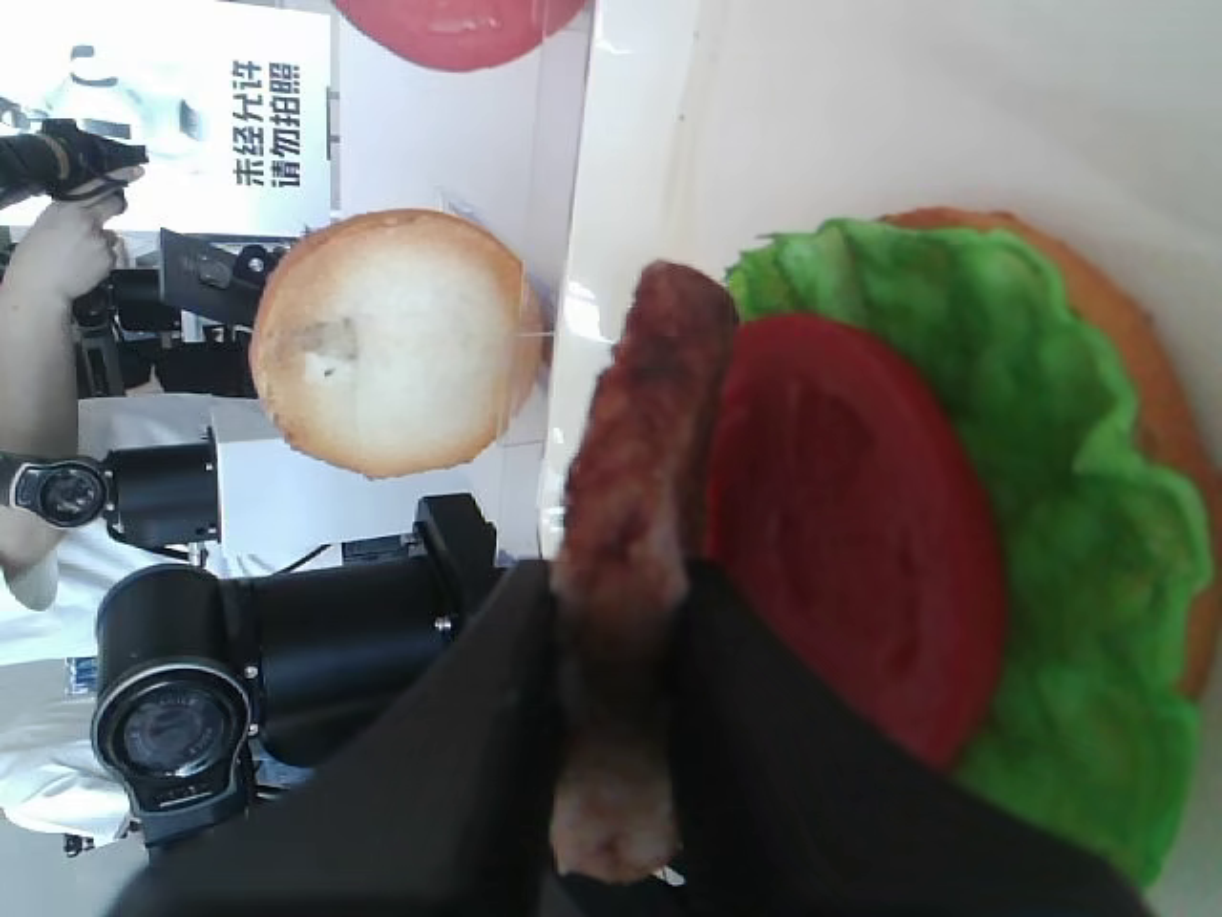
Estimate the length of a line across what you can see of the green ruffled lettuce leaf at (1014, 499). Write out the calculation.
Physical size ≈ 9.1 cm
Endpoints: (886, 224), (1173, 839)
Size in the image = sqrt((1173 - 886)^2 + (839 - 224)^2) = 679 px
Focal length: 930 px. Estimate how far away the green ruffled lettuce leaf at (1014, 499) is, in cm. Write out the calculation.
Distance from the camera = focal length * physical size / size in the image = 930 * 9.1 / 679 = 12.5 cm
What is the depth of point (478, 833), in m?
0.062
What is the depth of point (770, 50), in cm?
20.4
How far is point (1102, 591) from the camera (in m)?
0.118
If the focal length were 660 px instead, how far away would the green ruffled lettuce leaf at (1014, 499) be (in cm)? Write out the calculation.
Distance from the camera = focal length * physical size / size in the image = 660 * 9.1 / 679 = 8.8 cm
